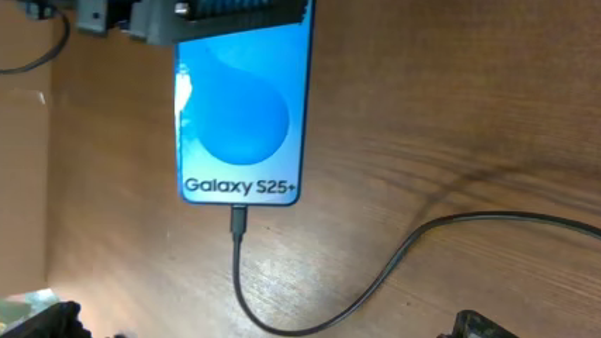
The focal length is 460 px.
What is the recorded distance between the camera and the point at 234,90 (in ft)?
0.838

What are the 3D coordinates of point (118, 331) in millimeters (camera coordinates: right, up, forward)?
(-268, -240, 657)

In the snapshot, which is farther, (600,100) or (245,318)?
(245,318)

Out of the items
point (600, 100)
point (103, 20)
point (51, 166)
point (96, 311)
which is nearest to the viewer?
point (103, 20)

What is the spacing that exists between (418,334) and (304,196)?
5.44 inches

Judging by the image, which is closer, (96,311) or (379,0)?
(379,0)

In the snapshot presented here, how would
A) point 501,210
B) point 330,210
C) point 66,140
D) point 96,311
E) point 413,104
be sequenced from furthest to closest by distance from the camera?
point 66,140 → point 96,311 → point 330,210 → point 413,104 → point 501,210

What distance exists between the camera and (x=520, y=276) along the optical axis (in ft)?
0.898

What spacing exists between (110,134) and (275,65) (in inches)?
19.33

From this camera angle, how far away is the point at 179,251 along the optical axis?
1.743ft

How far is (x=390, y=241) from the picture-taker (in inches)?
13.10

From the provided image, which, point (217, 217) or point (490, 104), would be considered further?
point (217, 217)

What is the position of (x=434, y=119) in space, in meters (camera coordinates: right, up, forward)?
(0.087, 0.033, 0.307)

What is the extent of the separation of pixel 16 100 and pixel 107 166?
12.21 inches

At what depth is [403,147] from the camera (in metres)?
0.323

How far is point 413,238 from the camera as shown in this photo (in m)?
0.319

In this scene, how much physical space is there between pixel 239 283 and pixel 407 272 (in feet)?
0.628

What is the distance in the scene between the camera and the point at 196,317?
51.1 centimetres

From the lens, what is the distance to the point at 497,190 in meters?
0.281

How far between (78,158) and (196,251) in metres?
0.378

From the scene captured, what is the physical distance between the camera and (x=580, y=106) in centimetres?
25.0

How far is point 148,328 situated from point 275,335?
10.00 inches

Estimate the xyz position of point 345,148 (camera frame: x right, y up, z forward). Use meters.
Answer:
(0.034, 0.016, 0.359)
